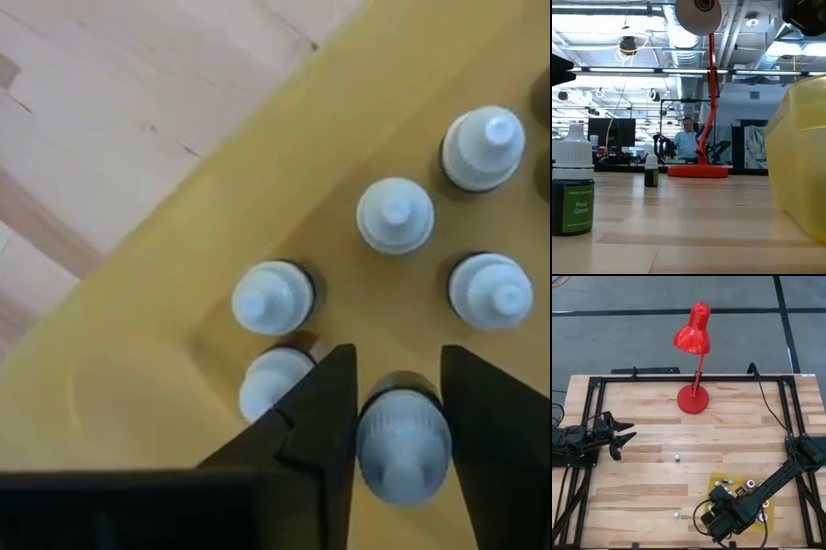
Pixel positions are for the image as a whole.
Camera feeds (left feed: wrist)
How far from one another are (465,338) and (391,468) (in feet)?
0.247

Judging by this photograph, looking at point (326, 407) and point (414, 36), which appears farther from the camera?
point (414, 36)

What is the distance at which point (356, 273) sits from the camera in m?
0.148

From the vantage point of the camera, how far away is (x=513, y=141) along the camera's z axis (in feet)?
0.314

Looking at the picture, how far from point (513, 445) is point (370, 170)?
9.8 centimetres

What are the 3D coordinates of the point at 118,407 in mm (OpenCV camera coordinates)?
(-49, 42, 168)

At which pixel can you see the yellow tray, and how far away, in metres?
(167, 330), 0.163 metres

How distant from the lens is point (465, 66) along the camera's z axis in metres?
0.137

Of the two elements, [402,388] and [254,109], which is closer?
[402,388]

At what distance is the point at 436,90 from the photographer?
0.456 ft

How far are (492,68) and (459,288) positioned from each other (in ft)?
0.229

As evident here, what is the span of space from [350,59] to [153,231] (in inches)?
3.12

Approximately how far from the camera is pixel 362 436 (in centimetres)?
8.5

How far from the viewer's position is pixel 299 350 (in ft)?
0.413

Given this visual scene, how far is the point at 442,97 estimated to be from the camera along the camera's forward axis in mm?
139

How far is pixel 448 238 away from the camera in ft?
0.463

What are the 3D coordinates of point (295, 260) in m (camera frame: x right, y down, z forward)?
(0.007, -0.004, 0.151)

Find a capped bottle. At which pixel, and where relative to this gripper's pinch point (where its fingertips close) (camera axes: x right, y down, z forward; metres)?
[404,437], offset (-0.006, 0.008, -0.026)

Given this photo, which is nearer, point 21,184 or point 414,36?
point 414,36
